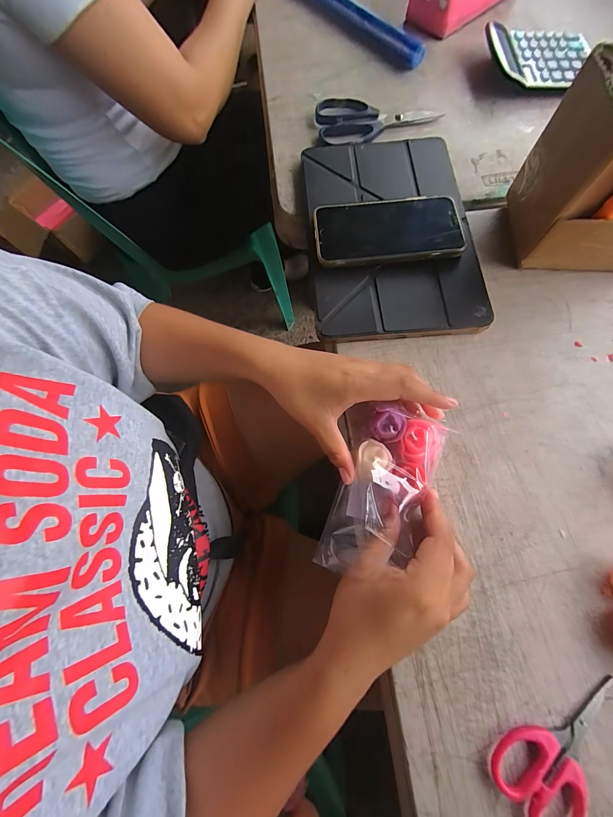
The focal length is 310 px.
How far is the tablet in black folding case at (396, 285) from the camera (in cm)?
35.7
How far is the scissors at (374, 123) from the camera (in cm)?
42.1
